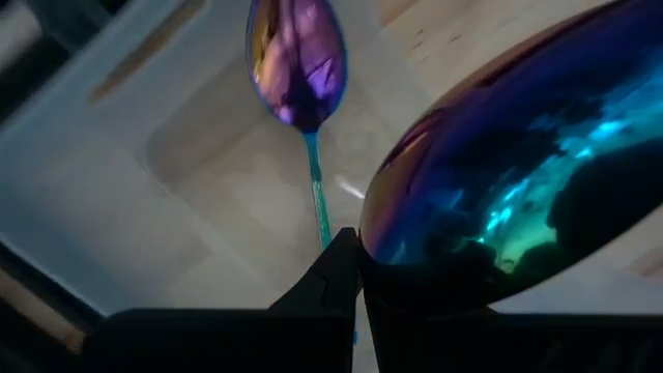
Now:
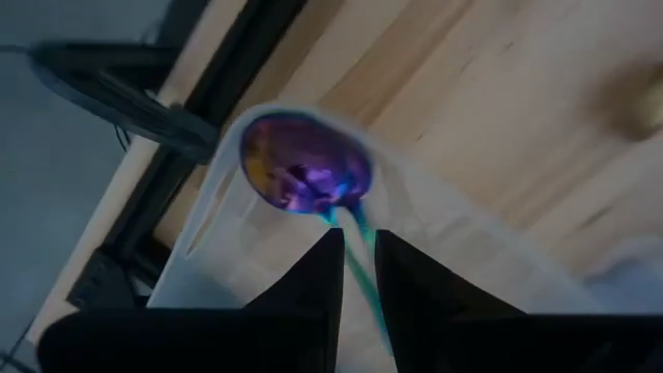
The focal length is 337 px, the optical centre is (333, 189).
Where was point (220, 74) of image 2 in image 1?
out of view
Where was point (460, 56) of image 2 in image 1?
[415, 40]
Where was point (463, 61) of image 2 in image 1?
[417, 46]
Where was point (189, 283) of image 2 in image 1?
[48, 241]
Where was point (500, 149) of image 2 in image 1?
hidden
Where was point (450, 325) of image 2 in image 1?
on the gripper
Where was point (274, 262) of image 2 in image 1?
[175, 226]
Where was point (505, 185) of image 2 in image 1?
hidden
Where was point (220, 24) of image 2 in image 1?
out of view
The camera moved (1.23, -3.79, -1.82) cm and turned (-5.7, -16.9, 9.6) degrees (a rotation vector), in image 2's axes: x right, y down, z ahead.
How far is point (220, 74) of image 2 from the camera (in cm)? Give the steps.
Same point in image 1: out of view, so can't triangulate
Estimated depth ≈ 17.6 cm
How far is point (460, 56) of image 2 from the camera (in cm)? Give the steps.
Same point in image 1: (415, 40)
Lens distortion: small
Without the rotation = (415, 40) rotated by (5.7, 16.9, -9.6) degrees = (504, -46)
Shift in y = -46 - 56 = -102 px
Pixels from centre = -46 - 189 = -235 px
Depth = (focal length · move down - pixels from centre · move ahead) / shift = (337 · (-3.79) - (-235) · (-1.82)) / (-102) = (-1277.23 - 427.7) / (-102) = -1704.93 / (-102) = 16.7 cm
